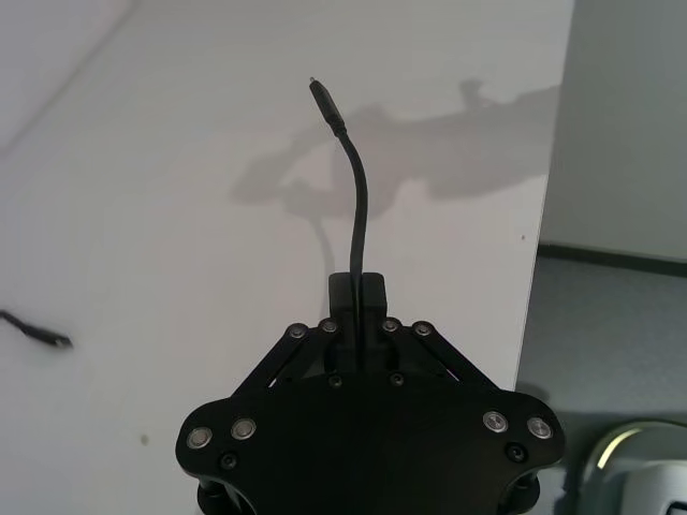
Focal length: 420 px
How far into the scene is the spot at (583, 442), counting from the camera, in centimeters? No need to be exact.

87 cm, roughly.

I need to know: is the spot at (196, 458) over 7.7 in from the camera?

no

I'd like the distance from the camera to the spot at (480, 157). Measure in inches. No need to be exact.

Approximately 12 in.

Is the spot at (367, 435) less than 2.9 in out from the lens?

no

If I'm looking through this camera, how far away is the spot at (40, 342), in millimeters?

The spot at (40, 342) sits about 314 mm away.

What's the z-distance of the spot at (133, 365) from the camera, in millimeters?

Approximately 280 mm.

